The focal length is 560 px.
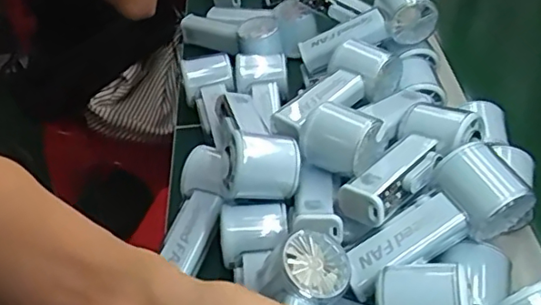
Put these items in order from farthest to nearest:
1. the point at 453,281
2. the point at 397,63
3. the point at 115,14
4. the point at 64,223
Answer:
1. the point at 115,14
2. the point at 397,63
3. the point at 453,281
4. the point at 64,223

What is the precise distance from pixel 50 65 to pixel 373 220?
2.419ft

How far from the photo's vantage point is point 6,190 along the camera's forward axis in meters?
0.27

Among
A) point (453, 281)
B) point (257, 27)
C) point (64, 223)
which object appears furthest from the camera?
point (257, 27)

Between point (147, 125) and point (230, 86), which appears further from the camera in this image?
point (147, 125)

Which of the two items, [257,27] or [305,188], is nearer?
[305,188]

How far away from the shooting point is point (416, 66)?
626 millimetres

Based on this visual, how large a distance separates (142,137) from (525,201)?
68.1 centimetres

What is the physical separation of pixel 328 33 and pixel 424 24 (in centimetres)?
10.3

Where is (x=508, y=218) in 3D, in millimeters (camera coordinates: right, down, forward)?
(177, 49, 426)

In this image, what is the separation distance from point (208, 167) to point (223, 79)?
14.2 centimetres

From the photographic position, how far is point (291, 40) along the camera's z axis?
27.21 inches

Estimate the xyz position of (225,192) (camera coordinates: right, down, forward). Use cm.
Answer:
(-4.2, 3.7, 50.8)

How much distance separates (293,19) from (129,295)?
1.788 ft

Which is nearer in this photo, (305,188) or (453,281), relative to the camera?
(453,281)

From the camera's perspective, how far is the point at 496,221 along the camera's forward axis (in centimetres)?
42.6

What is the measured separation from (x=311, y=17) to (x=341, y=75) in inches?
6.21

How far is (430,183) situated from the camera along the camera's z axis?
0.45 metres

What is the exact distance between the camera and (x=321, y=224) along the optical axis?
1.449ft

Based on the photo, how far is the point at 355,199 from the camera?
17.54 inches

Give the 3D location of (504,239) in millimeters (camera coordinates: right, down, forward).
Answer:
(214, 80, 525)

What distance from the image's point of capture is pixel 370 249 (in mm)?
435

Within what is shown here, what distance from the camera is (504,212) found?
1.377 feet
